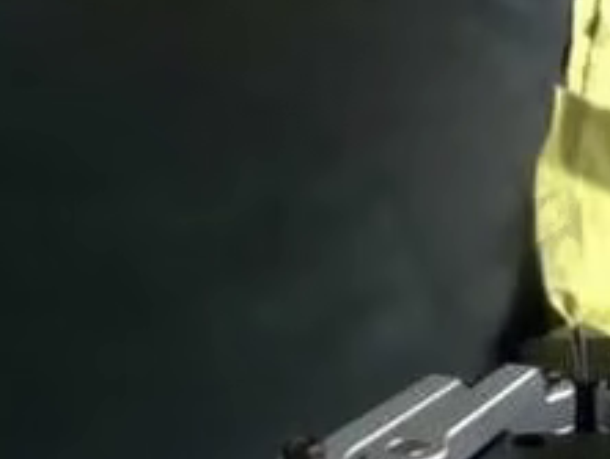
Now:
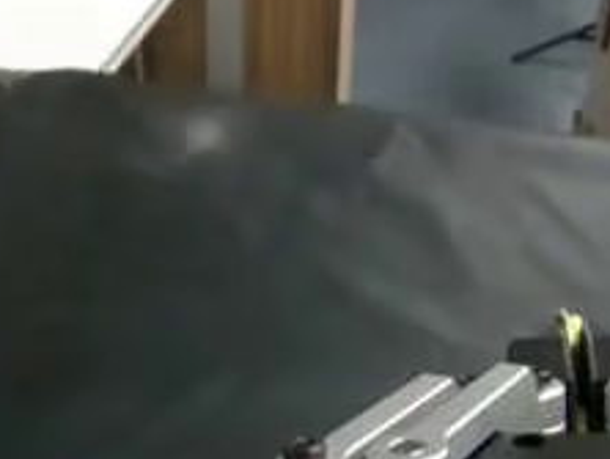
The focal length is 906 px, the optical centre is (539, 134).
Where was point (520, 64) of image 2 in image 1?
out of view
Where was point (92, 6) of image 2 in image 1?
out of view
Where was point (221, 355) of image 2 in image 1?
out of view
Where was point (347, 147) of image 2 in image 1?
out of view
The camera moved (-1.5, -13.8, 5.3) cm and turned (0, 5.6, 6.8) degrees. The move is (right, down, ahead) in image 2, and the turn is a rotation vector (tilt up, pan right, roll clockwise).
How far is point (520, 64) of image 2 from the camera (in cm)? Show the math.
In image 1: out of view, so can't triangulate
Estimated depth ≈ 247.9 cm
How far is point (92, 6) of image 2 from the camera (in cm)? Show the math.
In image 1: out of view, so can't triangulate
Estimated depth ≈ 61.4 cm
